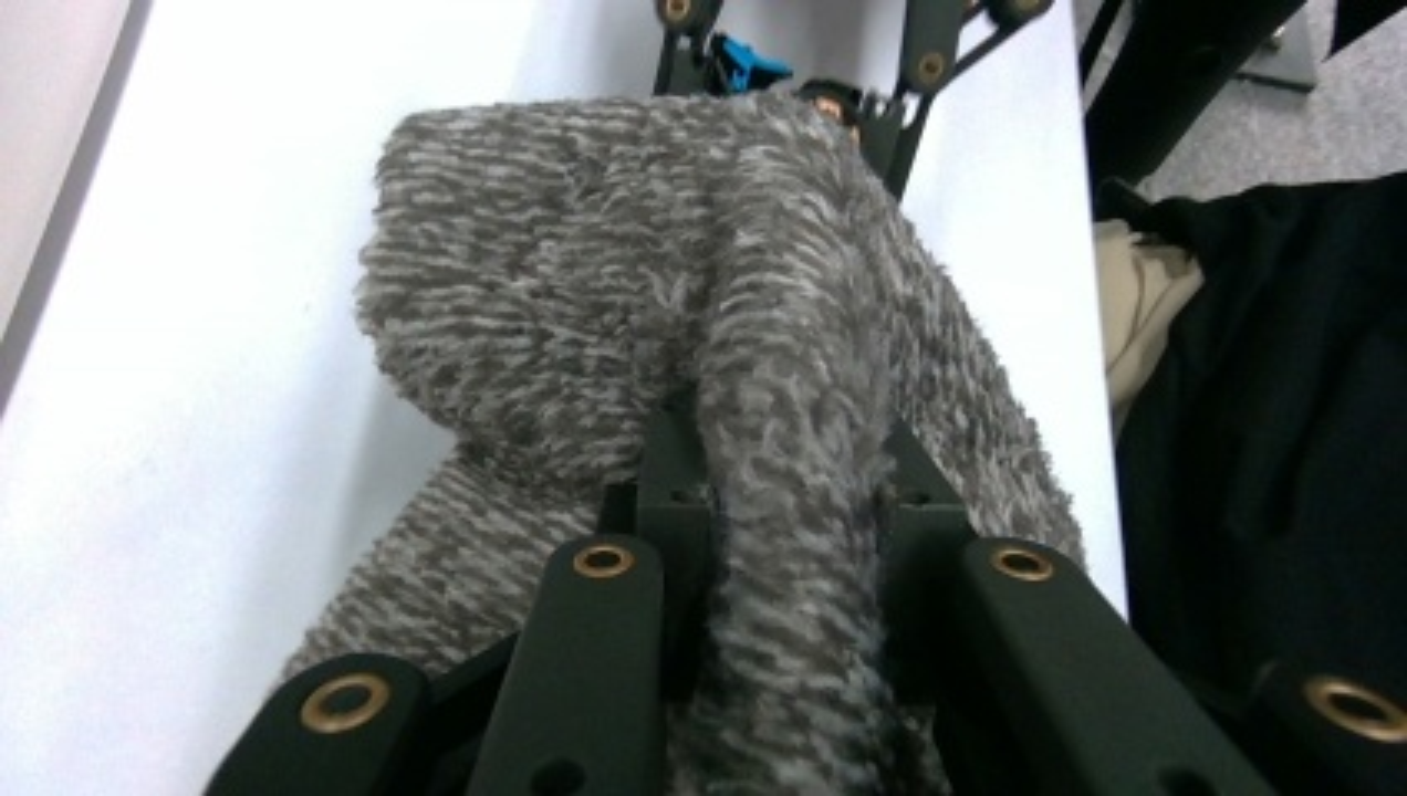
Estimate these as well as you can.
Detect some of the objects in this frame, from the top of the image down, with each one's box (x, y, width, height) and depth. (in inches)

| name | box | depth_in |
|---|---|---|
| black cloth | [1118, 176, 289, 524] | 9.8 |
| beige cloth | [1095, 222, 110, 212] | 13.4 |

